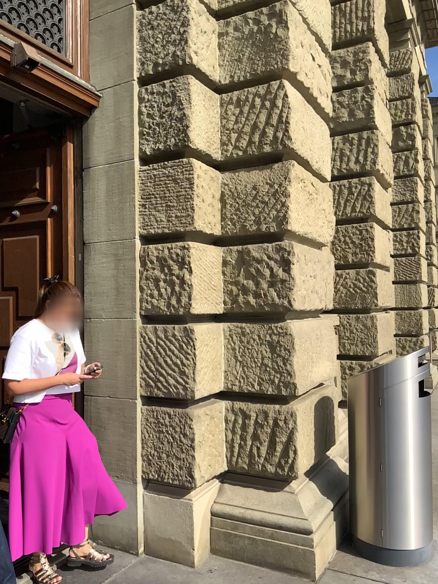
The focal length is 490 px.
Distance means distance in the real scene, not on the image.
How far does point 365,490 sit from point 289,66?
8.92 ft

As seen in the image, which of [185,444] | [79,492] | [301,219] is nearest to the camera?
[79,492]

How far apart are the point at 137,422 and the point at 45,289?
3.22ft

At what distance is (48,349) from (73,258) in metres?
0.92

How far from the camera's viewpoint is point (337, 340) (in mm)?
3654

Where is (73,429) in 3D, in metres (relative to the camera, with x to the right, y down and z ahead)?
(-0.81, 0.80, 2.73)

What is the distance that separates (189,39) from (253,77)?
1.53 ft

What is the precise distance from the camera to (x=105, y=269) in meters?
3.21

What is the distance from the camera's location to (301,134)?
322 cm

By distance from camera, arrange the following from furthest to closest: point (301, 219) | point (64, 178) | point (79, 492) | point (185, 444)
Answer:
point (64, 178)
point (301, 219)
point (185, 444)
point (79, 492)

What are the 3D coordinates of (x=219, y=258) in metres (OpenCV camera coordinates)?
(0.01, -0.18, 3.07)

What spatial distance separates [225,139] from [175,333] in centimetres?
130

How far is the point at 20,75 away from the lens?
108 inches

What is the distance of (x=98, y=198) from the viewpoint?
326 centimetres

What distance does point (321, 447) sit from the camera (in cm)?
341

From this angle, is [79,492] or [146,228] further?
[146,228]

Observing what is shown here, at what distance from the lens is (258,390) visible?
306cm

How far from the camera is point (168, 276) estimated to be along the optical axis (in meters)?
3.01

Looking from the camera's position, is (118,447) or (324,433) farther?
(324,433)

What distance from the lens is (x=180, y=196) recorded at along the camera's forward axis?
3010mm

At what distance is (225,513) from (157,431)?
2.19 feet

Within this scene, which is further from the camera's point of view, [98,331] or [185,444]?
[98,331]

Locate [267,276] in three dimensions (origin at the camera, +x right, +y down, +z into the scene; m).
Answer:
(0.31, -0.06, 3.08)
